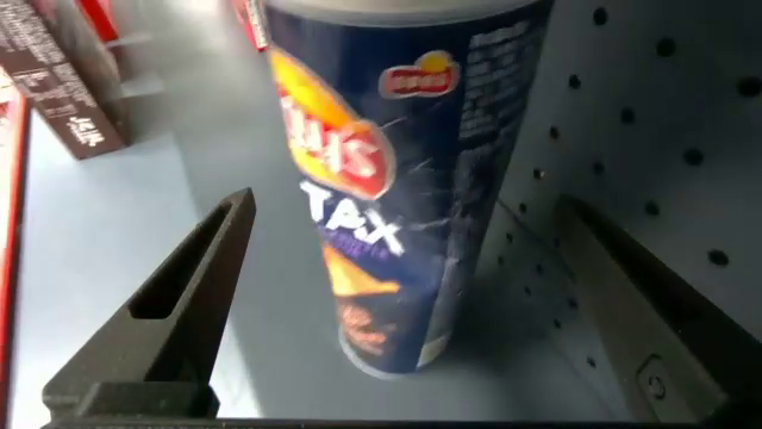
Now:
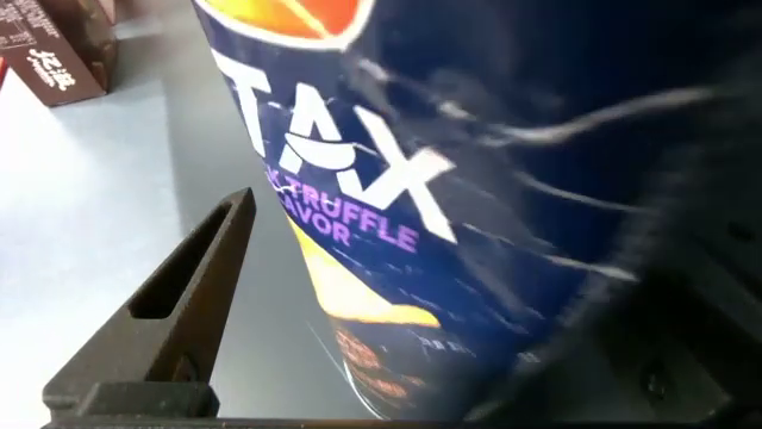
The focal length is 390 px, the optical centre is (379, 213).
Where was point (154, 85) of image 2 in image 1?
[167, 137]
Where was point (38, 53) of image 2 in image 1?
[77, 119]
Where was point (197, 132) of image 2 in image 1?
[209, 177]
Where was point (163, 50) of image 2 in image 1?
[170, 108]
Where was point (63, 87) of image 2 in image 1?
[93, 143]
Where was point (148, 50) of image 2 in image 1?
[156, 109]
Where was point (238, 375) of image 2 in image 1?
[267, 354]
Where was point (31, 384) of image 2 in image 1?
hidden
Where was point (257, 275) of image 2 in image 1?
[272, 284]
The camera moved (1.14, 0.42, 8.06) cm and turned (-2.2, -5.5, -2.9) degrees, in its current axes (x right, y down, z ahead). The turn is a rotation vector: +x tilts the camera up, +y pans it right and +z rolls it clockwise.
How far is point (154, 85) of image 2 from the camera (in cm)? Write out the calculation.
Match in image 1: (167, 137)
Lens distortion: small
Corrected for the turn = (167, 137) rotated by (2.2, 5.5, 2.9) degrees = (216, 116)
Shift in x = 216 - 154 = 62 px
Pixels from centre = 216 - 379 = -163 px
Depth = (focal length × move right - pixels from centre × move ahead) / shift = (390 × 1.14 - (-163) × 8.06) / 62 = (444.6 - (-1313.78)) / 62 = 1758.38 / 62 = 28.4 cm
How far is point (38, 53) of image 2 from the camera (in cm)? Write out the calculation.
Match in image 1: (77, 119)
Lens distortion: small
Corrected for the turn = (77, 119) rotated by (2.2, 5.5, 2.9) degrees = (135, 96)
Shift in x = 135 - 38 = 97 px
Pixels from centre = 135 - 379 = -244 px
Depth = (focal length × move right - pixels from centre × move ahead) / shift = (390 × 1.14 - (-244) × 8.06) / 97 = (444.6 - (-1966.64)) / 97 = 2411.24 / 97 = 24.9 cm
